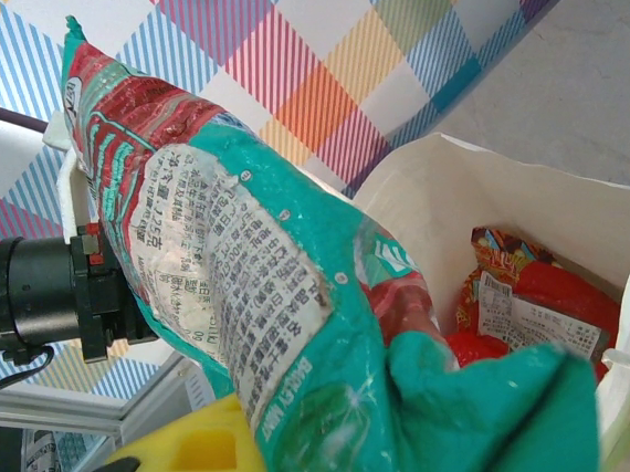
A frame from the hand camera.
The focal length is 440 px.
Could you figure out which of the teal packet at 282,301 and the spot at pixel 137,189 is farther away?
the spot at pixel 137,189
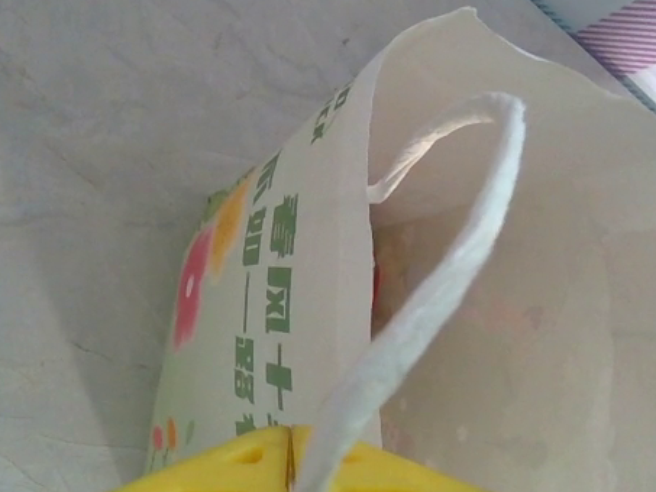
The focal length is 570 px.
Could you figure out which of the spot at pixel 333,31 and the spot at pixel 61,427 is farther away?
the spot at pixel 333,31
